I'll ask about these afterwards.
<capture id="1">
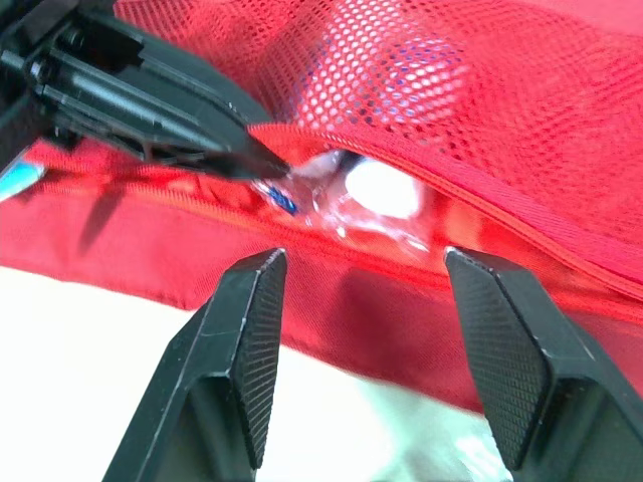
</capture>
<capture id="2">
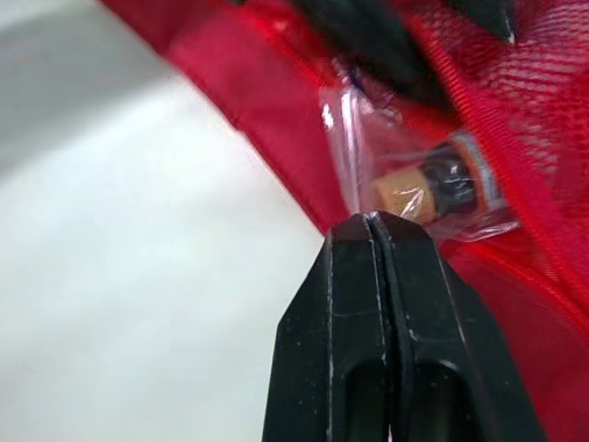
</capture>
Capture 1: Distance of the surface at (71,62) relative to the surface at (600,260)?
6.4 inches

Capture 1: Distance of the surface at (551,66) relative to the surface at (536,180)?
2.3 inches

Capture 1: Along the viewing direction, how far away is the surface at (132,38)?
4.7 inches

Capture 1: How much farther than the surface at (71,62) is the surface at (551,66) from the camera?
1.7 inches

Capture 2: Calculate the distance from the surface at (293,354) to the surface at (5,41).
10.0 inches

